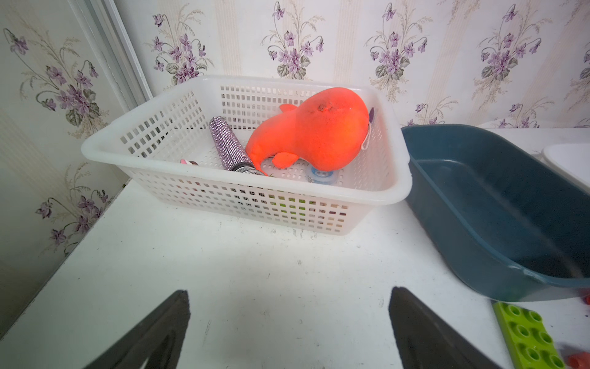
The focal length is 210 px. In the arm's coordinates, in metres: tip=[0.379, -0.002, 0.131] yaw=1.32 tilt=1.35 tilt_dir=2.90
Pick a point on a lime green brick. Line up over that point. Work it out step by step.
Lime green brick: pixel (529, 341)
Spot straight below the gripper: (296, 366)
Error right in the image ≈ 0.202 m
Error up in the image ≈ 0.014 m
Image right, in the arm's axes = (cos(yaw), sin(yaw)) = (cos(1.32), sin(1.32)) = (0.248, 0.969)
Image up, in the arm's axes = (-sin(yaw), cos(yaw)) = (-0.969, 0.248)
Move = error right × image right + error up × image up = 0.202 × (0.248, 0.969) + 0.014 × (-0.969, 0.248) = (0.037, 0.199) m
Goal = tip + move = (0.379, -0.002) + (0.037, 0.199) = (0.416, 0.197) m
Distance to move = √(0.037² + 0.199²) = 0.202 m
Lined up before moving (within 0.02 m)? 0.202 ≥ 0.02, so no
